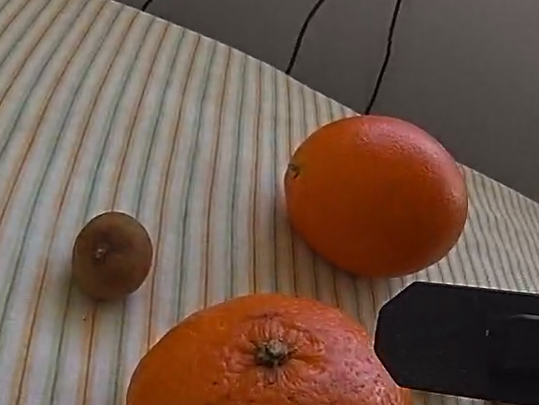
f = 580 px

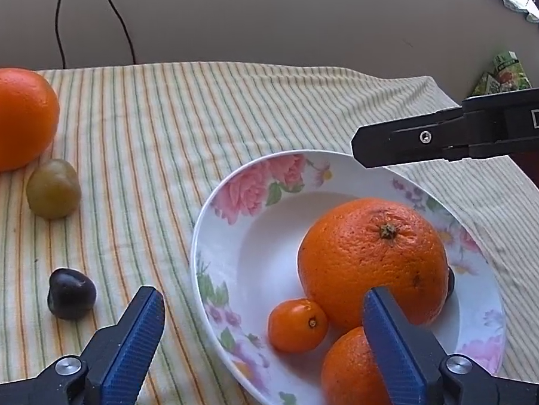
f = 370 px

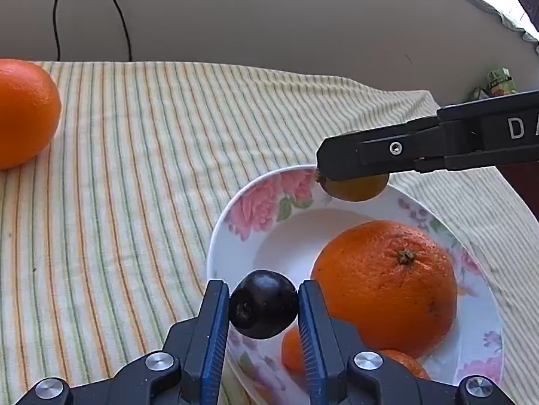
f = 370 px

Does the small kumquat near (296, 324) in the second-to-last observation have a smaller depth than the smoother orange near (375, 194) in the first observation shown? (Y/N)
Y.

